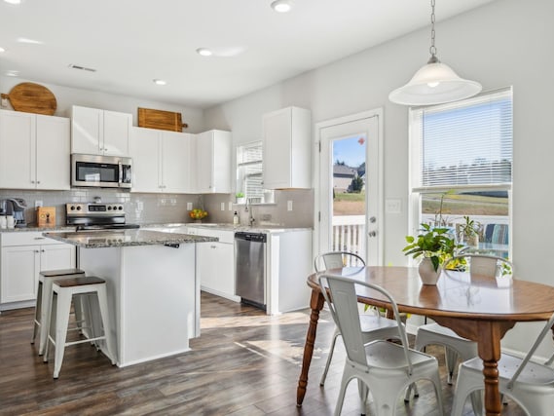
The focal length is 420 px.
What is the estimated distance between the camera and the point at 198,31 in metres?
3.78

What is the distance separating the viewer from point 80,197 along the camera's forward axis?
222 inches

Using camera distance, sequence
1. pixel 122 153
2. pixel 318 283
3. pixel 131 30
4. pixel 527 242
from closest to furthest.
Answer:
pixel 318 283
pixel 527 242
pixel 131 30
pixel 122 153

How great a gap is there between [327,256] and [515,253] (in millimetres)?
1394

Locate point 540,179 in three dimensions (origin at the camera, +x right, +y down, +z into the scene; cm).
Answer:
(182, -20, 292)

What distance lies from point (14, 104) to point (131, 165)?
1.50m

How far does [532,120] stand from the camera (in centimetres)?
296

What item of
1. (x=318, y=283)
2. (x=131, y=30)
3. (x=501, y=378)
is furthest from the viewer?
(x=131, y=30)

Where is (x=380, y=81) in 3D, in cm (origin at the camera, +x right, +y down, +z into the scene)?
(98, -120, 401)

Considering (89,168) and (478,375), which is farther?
(89,168)

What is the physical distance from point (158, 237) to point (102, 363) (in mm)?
954

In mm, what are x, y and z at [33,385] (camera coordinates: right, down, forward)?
(-1498, 1091, 2614)

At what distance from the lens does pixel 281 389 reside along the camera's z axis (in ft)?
8.46

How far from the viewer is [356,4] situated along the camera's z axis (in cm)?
323

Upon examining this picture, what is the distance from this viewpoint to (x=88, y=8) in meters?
3.35

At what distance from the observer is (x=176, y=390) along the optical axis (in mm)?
2564

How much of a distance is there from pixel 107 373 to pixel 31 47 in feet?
10.7

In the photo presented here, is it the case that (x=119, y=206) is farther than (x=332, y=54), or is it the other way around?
(x=119, y=206)

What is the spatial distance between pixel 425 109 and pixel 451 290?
6.67 feet

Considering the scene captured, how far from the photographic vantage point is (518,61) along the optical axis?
303 cm

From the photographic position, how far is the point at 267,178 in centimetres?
497

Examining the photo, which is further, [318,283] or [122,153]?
[122,153]

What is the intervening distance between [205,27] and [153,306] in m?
2.38
